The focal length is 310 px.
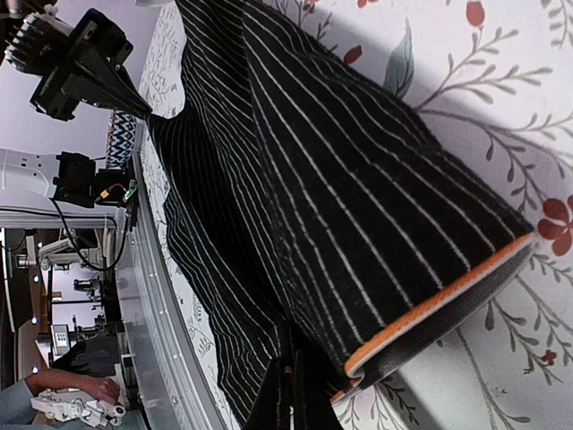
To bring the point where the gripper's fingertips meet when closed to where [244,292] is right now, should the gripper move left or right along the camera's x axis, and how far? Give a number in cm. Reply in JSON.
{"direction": "left", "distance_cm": 2.2}

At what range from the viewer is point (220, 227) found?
163mm

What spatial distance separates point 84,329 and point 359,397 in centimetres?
393.4

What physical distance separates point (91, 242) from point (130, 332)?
0.804m

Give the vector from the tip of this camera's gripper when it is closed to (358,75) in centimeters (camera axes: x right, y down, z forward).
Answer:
(2.4, -10.2, 0.7)

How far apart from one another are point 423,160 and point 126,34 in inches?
26.99

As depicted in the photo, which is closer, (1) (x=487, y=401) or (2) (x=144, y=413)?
(1) (x=487, y=401)

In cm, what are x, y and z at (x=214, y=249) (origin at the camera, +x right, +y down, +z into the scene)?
(-3.9, 1.9, 15.8)

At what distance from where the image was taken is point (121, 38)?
0.226 m

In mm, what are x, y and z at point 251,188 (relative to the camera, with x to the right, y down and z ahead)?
(-18, -12, 145)

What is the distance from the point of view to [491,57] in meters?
0.062

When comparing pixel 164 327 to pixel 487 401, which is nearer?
pixel 487 401

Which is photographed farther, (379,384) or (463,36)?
(379,384)

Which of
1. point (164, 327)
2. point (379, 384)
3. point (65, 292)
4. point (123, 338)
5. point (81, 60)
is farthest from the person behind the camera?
point (65, 292)

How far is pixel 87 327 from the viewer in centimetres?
292.1

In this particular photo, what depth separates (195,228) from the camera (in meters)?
0.170

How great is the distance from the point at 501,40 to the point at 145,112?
0.801 feet

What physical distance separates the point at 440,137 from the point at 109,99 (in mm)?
241

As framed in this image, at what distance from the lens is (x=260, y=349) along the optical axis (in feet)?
0.406

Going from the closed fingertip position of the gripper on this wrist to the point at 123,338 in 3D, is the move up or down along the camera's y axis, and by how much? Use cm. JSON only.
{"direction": "down", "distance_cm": 31.3}

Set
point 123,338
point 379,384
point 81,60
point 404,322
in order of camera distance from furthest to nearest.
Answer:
point 123,338, point 81,60, point 379,384, point 404,322

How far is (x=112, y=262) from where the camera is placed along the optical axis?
0.866m

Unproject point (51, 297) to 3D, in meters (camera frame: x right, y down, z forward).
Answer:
(-3.073, 1.096, 3.042)

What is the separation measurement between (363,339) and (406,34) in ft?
0.300

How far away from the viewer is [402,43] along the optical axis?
0.279 ft

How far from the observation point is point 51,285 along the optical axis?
3.131 m

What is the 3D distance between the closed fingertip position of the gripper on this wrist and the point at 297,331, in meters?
0.017
